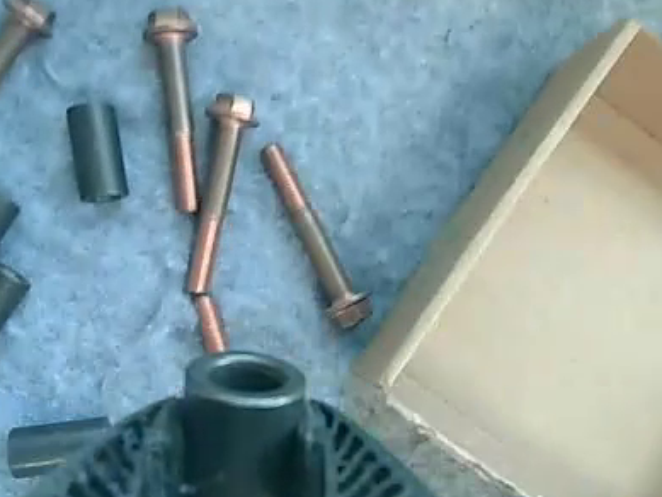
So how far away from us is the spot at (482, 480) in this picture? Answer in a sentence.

The picture puts the spot at (482, 480) at a depth of 30.0 cm.

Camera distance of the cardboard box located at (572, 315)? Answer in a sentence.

The depth at the cardboard box located at (572, 315) is 30.8 cm.

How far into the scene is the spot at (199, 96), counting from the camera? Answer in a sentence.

Relative to the camera, the spot at (199, 96) sits at a depth of 29.4 cm.

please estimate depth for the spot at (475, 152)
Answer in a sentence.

The z-distance from the camera to the spot at (475, 152) is 31.1 cm.

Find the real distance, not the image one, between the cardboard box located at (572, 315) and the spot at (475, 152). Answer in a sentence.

Between the cardboard box located at (572, 315) and the spot at (475, 152), the distance is 7.5 cm.

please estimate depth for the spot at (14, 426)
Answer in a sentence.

The depth of the spot at (14, 426) is 27.1 cm.

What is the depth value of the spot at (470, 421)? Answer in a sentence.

The distance between the lens and the spot at (470, 421) is 29.8 cm.

